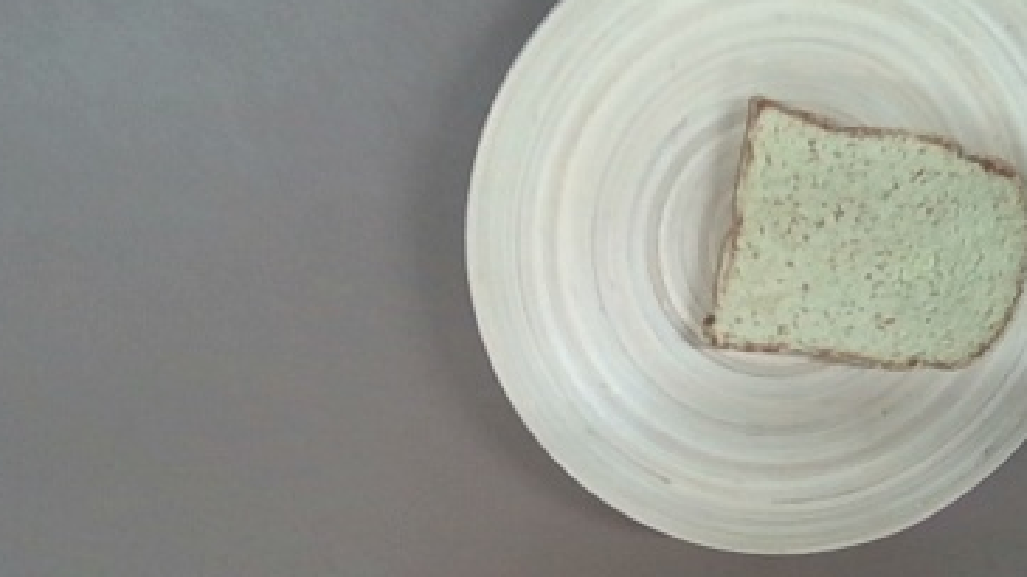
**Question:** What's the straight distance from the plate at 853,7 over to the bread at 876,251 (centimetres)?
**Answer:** ~11.0 cm

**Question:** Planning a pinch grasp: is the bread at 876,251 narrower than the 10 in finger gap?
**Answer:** yes

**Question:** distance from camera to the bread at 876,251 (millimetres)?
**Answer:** ~516 mm

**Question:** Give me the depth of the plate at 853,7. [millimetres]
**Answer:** ~487 mm

